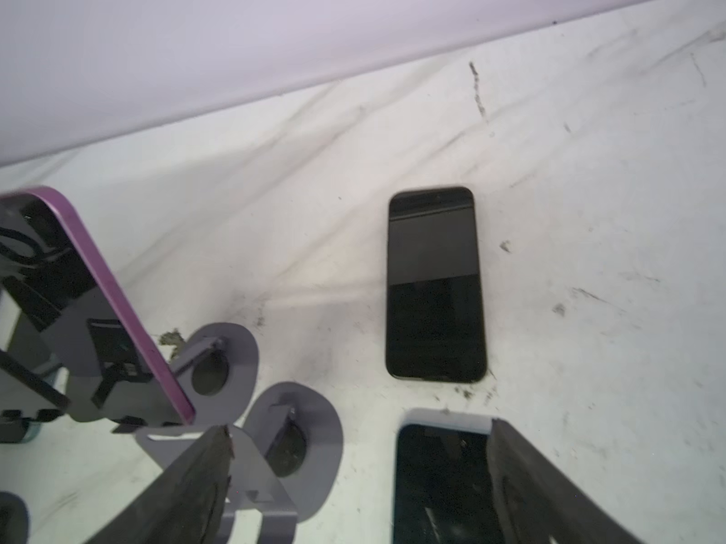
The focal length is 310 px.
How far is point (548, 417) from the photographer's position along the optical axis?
204mm

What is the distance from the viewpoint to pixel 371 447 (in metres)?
0.220

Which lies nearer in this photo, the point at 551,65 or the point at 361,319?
the point at 361,319

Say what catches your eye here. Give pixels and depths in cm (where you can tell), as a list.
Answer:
- empty grey stand [282, 451]
- light-edged phone [438, 476]: 20.6 cm

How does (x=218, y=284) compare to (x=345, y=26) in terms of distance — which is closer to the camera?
(x=218, y=284)

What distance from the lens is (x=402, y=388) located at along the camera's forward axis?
22.8 cm

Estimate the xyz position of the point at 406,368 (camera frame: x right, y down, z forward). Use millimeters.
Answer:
(31, 65, 226)

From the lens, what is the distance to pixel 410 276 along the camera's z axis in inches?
9.71

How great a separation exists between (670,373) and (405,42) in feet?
1.219

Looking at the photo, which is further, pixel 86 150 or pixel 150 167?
pixel 86 150

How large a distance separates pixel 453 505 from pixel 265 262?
0.750 feet

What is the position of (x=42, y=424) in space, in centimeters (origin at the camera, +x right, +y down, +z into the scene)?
(-30.2, 13.4, 28.4)

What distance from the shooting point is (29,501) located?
26.1 centimetres

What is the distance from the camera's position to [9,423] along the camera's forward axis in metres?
0.285

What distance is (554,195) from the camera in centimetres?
25.2

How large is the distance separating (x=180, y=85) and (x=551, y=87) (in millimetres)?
432

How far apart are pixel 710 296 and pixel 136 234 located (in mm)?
505

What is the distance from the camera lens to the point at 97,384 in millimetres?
186
